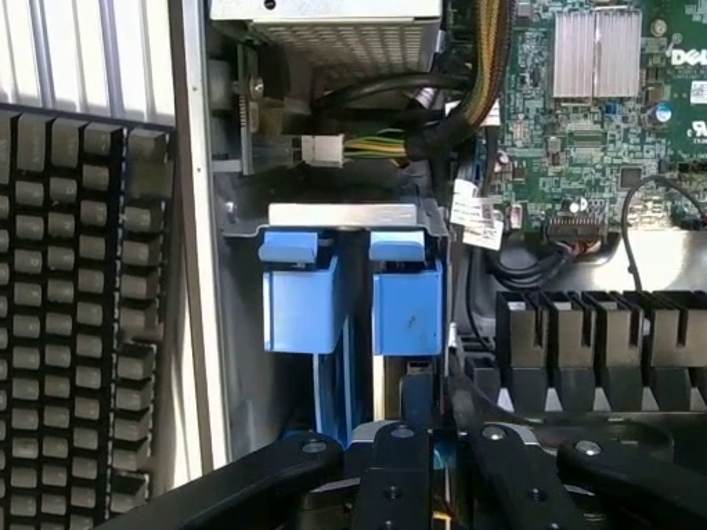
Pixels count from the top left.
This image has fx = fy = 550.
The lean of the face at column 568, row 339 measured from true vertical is 88°.
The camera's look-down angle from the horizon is 75°.
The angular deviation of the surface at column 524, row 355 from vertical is 86°.
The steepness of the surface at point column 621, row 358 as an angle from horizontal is 5°.
